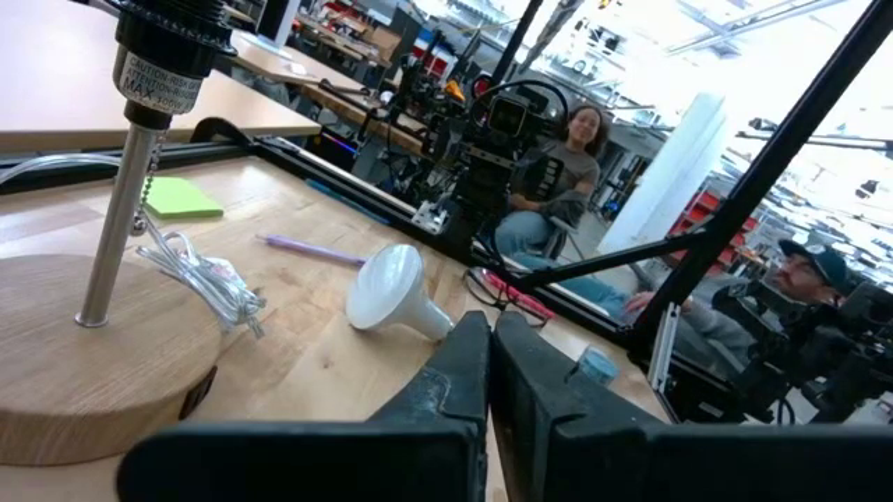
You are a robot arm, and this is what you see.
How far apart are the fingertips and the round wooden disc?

Approximately 22.2 cm

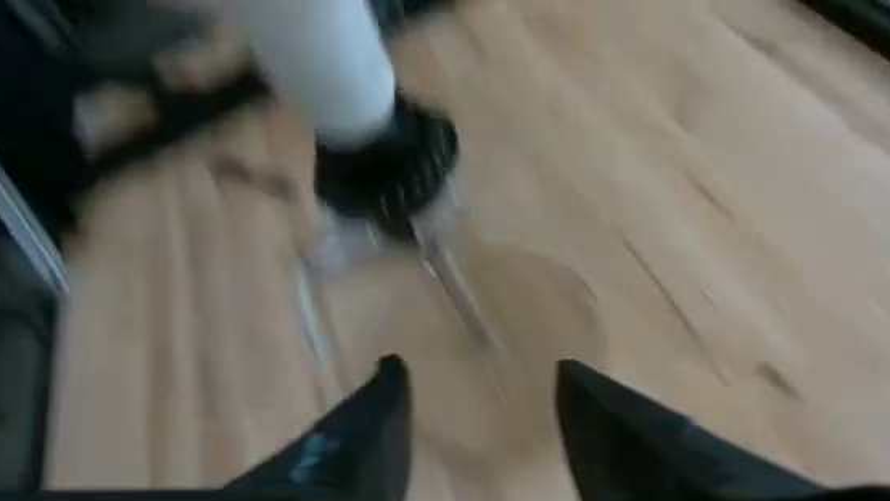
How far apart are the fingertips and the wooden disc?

Approximately 24.1 cm

